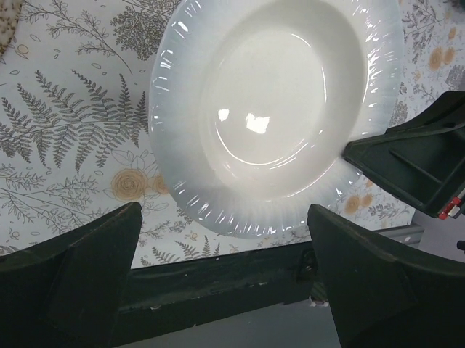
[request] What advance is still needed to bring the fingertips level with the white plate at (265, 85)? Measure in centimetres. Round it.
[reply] About 9cm.
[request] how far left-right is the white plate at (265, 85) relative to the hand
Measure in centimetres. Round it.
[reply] Right by 3cm.
